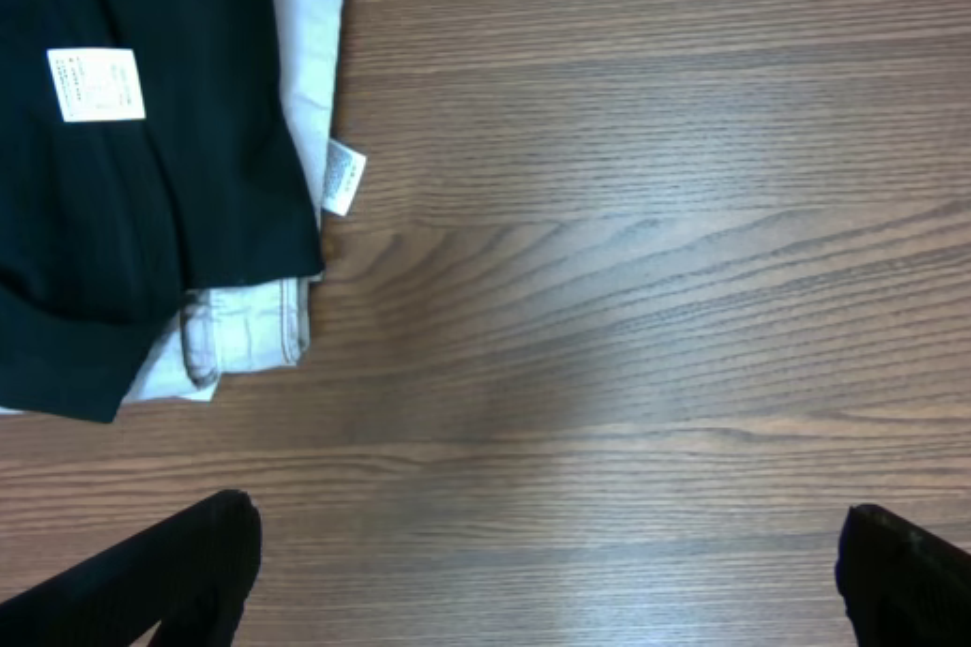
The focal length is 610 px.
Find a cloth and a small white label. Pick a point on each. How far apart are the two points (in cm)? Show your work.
Cloth: at (240, 329), depth ~ 28.8 cm
Small white label: at (94, 74), depth ~ 23.0 cm
Offset in the image plane ~ 10.2 cm
Depth offset = 28.8 - 23.0 = 5.8 cm
Straight-line distance = sqrt(offset in the image plane**2 + depth offset**2) = sqrt(10.2**2 + 5.8**2) = 11.7 cm
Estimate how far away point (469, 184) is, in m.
0.349
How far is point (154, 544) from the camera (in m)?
0.073
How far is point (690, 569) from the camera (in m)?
0.364
